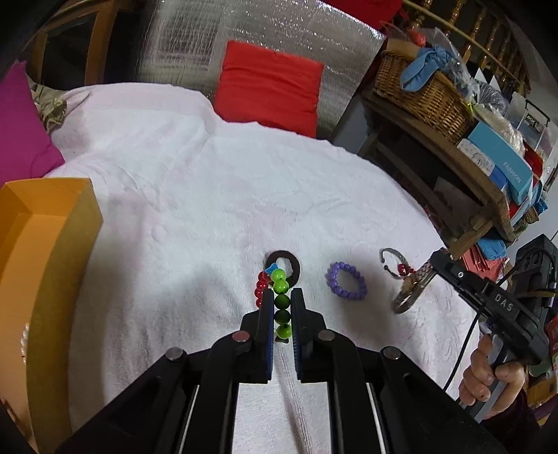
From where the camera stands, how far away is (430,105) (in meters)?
0.501

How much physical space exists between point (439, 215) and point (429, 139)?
329 millimetres

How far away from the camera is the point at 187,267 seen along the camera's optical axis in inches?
8.17

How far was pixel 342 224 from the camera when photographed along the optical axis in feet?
1.119

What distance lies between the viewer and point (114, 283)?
162 millimetres

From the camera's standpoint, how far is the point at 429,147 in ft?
1.847

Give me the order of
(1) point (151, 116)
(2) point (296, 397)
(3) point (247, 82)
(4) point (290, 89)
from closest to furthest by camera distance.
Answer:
(2) point (296, 397) → (1) point (151, 116) → (3) point (247, 82) → (4) point (290, 89)

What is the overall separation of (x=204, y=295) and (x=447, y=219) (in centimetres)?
90.3

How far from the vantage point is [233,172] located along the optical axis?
0.344m

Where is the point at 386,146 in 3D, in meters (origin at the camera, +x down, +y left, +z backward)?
(-0.505, -0.588, -0.982)

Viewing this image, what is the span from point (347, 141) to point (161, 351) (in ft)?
4.058

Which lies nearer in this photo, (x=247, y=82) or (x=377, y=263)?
(x=377, y=263)

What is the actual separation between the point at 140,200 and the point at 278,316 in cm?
23.3

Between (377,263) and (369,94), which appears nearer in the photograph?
(377,263)

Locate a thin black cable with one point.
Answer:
(463, 349)

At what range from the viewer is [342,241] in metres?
0.310

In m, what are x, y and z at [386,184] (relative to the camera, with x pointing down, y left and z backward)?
(-0.173, -0.340, -0.598)

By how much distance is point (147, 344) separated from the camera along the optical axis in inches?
5.61
